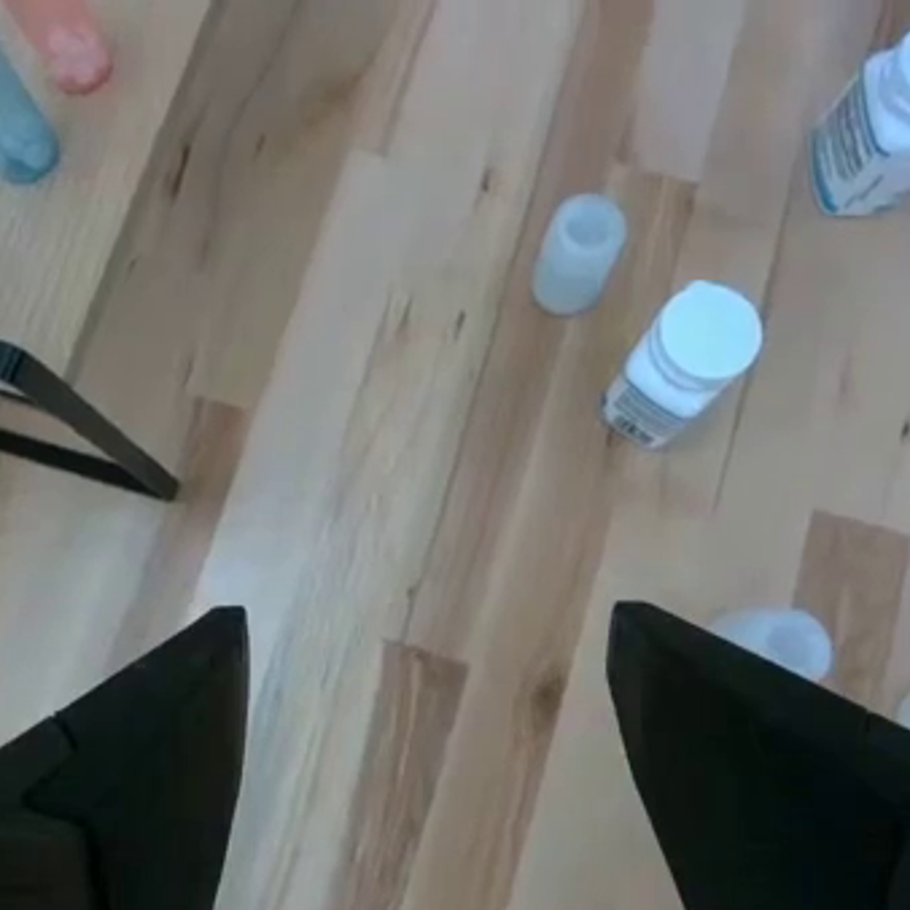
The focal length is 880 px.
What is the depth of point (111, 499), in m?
0.422
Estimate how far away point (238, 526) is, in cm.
41.6
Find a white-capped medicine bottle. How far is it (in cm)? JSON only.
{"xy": [892, 130], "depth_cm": 37.3}
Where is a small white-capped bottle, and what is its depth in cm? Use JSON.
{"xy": [588, 227], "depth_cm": 37.3}
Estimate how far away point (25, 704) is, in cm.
40.5
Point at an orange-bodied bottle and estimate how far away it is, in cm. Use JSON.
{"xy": [74, 63], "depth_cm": 28.9}
